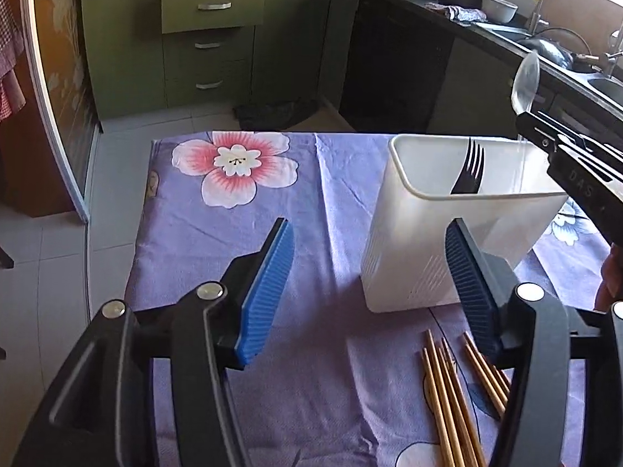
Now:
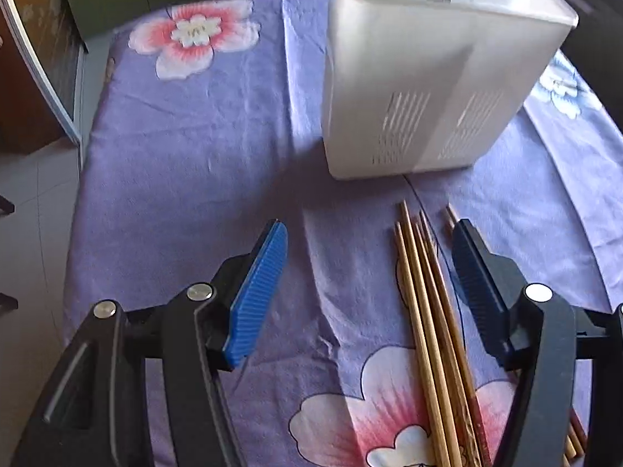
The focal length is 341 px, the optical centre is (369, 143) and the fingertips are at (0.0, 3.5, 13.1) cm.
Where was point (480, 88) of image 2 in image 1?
[499, 246]
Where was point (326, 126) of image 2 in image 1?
[370, 273]
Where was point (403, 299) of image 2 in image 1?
[429, 407]
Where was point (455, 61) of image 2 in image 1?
[481, 230]
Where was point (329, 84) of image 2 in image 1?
[378, 244]
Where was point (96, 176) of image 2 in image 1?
[148, 288]
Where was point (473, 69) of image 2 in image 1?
[495, 234]
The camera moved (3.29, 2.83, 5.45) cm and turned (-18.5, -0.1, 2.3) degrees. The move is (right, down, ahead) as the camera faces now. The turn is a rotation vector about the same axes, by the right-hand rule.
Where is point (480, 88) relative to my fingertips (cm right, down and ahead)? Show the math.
Match in image 1: (499, 246)
Lens distortion: too large to triangulate
Estimated depth ≈ 19.6 cm
Right of the camera ≈ 6.7 cm
Down from the camera ≈ -3.3 cm
Offset = (right, down, depth) − fingertips = (6.7, -3.3, 19.6) − (0.0, 3.5, 13.1) = (6.7, -6.8, 6.5) cm
Would the fingertips close on that exact spot? no
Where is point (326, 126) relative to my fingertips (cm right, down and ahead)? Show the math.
Match in image 1: (370, 273)
Lens distortion: small
Without the rotation = (370, 273) rotated by (18.5, 0.1, -2.3) degrees = (373, 157)
Shift in x = 373 − 326 = 47 px
Pixels from centre = 373 − 369 = 4 px
Depth = (focal length × move right − pixels from centre × move ahead) / shift = (341 × 3.29 − 4 × 5.45) / 47 = (1121.89 − 21.8) / 47 = 1100.09 / 47 = 23.4 cm
Right of the camera = (x − centre x) × depth / focal length = (326 − 369) × 23.4 / 341 = -3.0 cm
Down from the camera = (y − centre y) × depth / focal length = (126 − 143) × 23.4 / 341 = -1.2 cm
Offset = (right, down, depth) − fingertips = (-3.0, -1.2, 23.4) − (0.0, 3.5, 13.1) = (-3.0, -4.7, 10.3) cm
Would the fingertips close on that exact spot? no
